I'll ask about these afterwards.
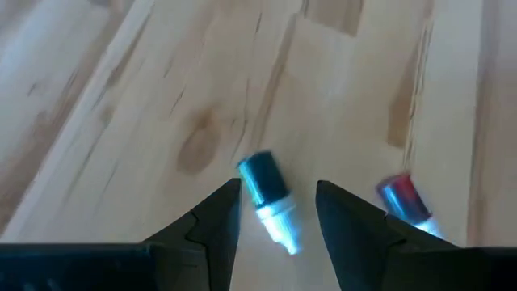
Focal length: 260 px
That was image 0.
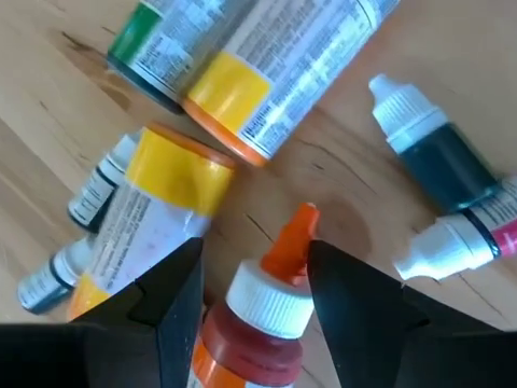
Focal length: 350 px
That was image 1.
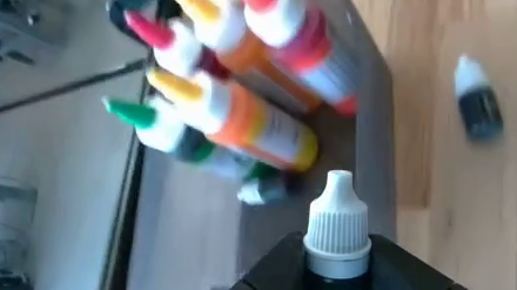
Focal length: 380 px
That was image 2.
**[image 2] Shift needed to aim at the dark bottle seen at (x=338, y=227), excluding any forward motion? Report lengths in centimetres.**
The move is 0.3 centimetres to the left and 1.6 centimetres up.

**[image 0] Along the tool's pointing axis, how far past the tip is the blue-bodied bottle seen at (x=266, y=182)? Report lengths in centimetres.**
The blue-bodied bottle seen at (x=266, y=182): 1.5 centimetres.

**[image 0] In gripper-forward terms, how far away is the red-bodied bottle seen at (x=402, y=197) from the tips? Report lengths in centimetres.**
The red-bodied bottle seen at (x=402, y=197): 1.9 centimetres.

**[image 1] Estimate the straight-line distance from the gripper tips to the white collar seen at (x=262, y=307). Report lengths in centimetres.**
About 1.6 centimetres.

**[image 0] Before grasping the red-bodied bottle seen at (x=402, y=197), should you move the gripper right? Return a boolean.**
true

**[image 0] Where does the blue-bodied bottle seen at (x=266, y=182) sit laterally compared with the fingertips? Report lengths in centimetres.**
I'd say 0.7 centimetres to the left.

